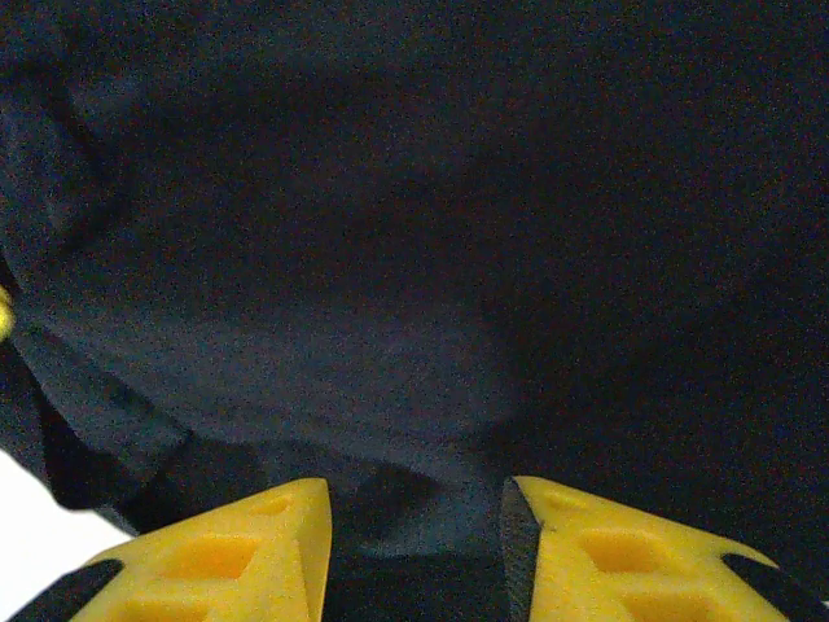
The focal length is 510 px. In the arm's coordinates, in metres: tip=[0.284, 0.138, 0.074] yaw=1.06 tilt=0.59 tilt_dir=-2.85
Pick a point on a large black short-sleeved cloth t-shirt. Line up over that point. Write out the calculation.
Large black short-sleeved cloth t-shirt: pixel (412, 253)
Where the gripper would land: (491, 434)
Gap right in the picture ≈ -0.020 m
Gap up in the picture ≈ 0.048 m
Picture right, in the arm's axes = (cos(yaw), sin(yaw)) = (cos(1.06), sin(1.06)) = (0.489, 0.872)
Picture up, in the arm's axes = (-sin(yaw), cos(yaw)) = (-0.872, 0.489)
Move = gap right * picture right + gap up * picture up = -0.020 * (0.489, 0.872) + 0.048 * (-0.872, 0.489) = (-0.052, 0.006) m
Target = tip + move = (0.284, 0.138) + (-0.052, 0.006) = (0.232, 0.144) m
Length of the move = sqrt((-0.052)^2 + 0.006^2) = 0.052 m
Lined up before the move (within 0.02 m)? 0.052 >= 0.02, so no
